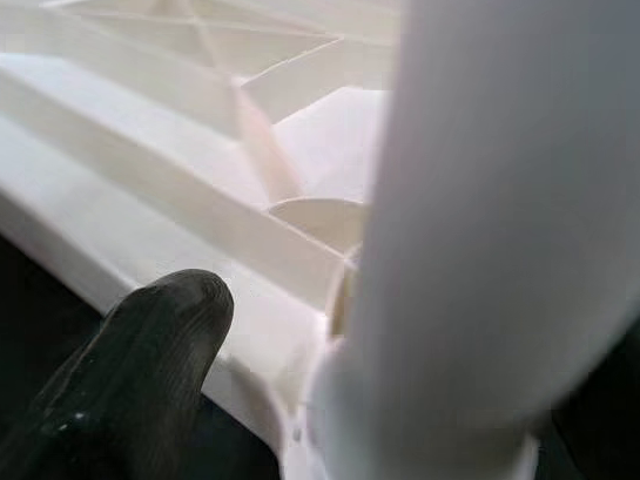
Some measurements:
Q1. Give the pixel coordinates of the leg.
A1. (x=503, y=252)

